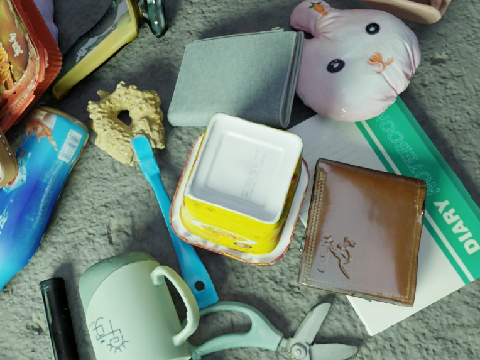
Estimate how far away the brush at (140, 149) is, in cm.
58.6
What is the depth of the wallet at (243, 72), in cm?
58.8
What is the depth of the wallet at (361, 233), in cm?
52.7
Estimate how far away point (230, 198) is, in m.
0.442
